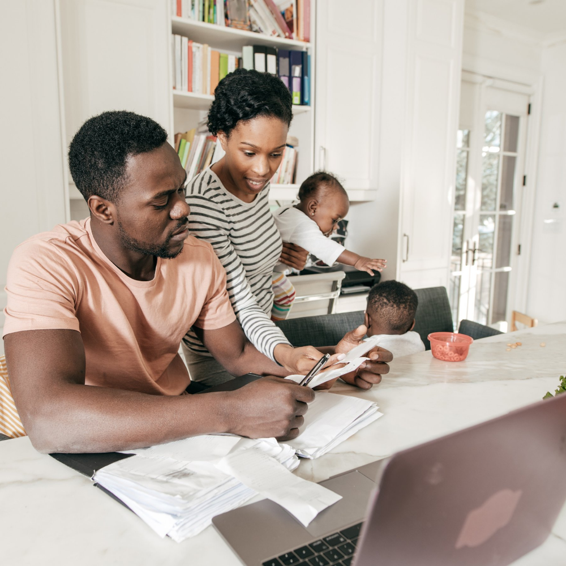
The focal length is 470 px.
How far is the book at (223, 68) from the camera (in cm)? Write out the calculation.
Opposite edges: (222, 53), (222, 79)
True span ≈ 14.5 cm
Apparent span = 79 - 53 = 26 px
Distance from the camera = focal length × true span / apparent span = 470 × 14.5 / 26 = 262.1 cm
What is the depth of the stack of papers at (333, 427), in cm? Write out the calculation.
Opposite edges: (350, 396), (301, 456)
True span ≈ 15.6 cm
Apparent span = √((350 - 301)² + (456 - 396)²) = 77 px
Distance from the camera = focal length × true span / apparent span = 470 × 15.6 / 77 = 95.2 cm
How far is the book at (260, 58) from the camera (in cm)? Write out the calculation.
Opposite edges: (259, 45), (260, 71)
True span ≈ 15.1 cm
Apparent span = √((260 - 259)² + (71 - 45)²) = 26 px
Distance from the camera = focal length × true span / apparent span = 470 × 15.1 / 26 = 273.0 cm
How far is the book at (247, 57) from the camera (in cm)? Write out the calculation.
Opposite edges: (247, 45), (248, 69)
True span ≈ 13.9 cm
Apparent span = √((248 - 247)² + (69 - 45)²) = 24 px
Distance from the camera = focal length × true span / apparent span = 470 × 13.9 / 24 = 272.2 cm
